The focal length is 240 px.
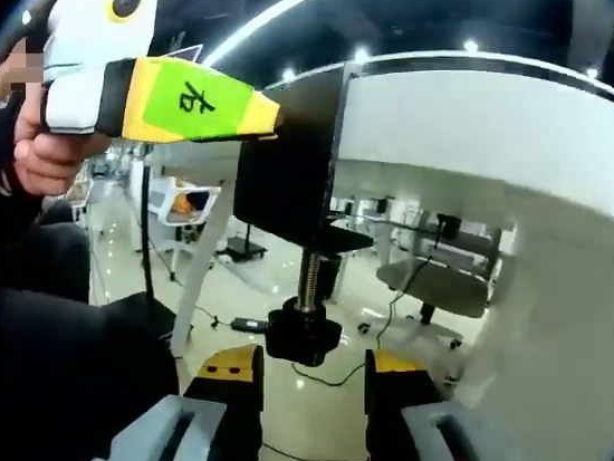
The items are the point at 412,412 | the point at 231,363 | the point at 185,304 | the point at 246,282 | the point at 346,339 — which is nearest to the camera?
the point at 412,412

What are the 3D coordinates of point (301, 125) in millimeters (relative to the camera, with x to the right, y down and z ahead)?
(-2, -31, 65)

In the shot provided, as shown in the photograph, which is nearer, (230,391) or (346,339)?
(230,391)

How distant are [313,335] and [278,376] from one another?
0.884 m

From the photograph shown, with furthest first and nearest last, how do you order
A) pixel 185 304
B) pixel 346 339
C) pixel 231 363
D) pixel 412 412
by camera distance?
pixel 346 339
pixel 185 304
pixel 231 363
pixel 412 412

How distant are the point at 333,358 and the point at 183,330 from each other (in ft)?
2.124

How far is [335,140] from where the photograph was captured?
5.9 cm

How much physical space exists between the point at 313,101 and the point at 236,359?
0.101 m

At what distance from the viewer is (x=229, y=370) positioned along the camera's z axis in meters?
0.078

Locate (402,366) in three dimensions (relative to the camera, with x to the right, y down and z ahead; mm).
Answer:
(37, 54, 77)

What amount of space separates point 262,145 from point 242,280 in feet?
5.328

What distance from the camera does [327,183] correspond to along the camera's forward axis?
0.201ft

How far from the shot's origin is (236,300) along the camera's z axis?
1314mm

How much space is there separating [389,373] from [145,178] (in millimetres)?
955

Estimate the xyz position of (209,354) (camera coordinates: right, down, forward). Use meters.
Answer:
(-0.416, 0.516, 0.829)

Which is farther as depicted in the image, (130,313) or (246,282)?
(246,282)

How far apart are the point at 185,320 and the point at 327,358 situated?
2.045 feet

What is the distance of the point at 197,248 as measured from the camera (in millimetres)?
687

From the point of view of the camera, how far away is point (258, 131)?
6.8 cm

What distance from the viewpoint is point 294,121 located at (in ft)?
0.221

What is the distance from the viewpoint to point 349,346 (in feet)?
3.421

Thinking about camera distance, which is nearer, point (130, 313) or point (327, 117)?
point (327, 117)

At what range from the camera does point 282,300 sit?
55.93 inches
